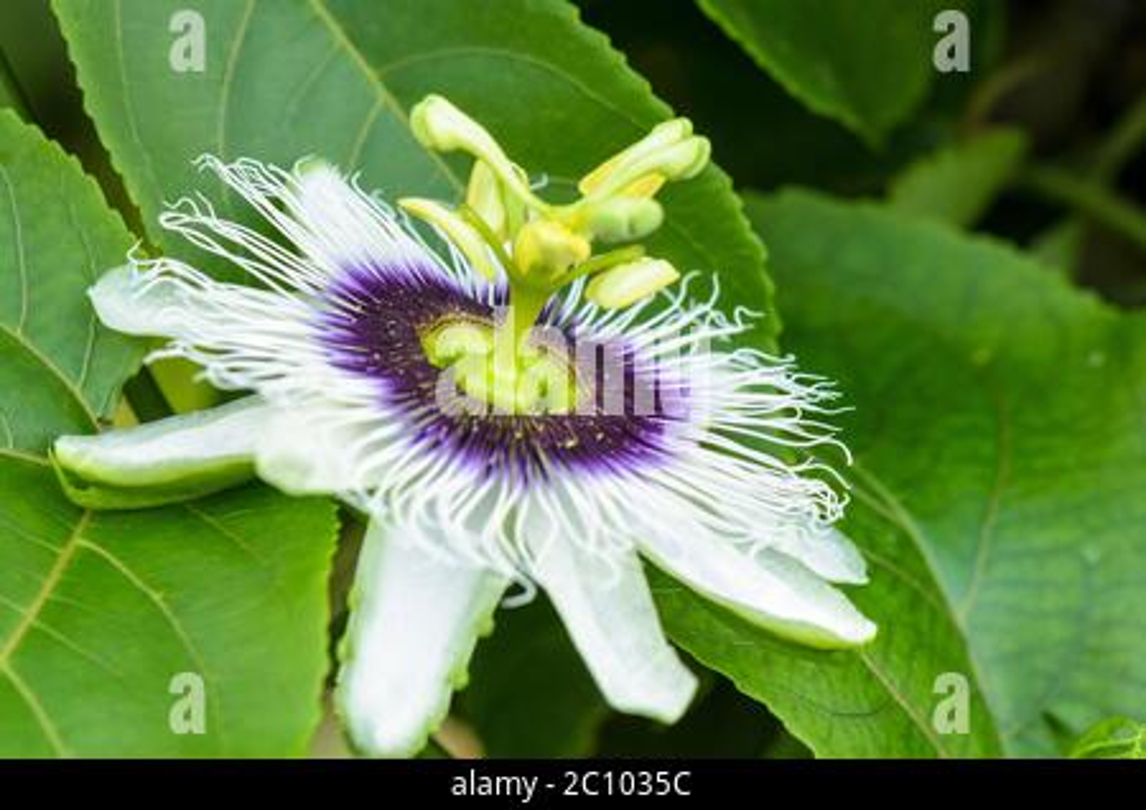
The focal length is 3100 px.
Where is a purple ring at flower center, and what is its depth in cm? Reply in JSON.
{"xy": [495, 439], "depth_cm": 26.6}
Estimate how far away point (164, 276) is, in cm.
26.4
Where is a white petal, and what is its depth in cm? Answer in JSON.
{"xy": [408, 640], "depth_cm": 23.8}
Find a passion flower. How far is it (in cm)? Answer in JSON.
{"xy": [490, 419], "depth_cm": 26.9}
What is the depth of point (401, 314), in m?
0.282
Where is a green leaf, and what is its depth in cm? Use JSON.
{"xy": [961, 490], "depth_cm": 30.8}
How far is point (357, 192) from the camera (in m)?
0.275
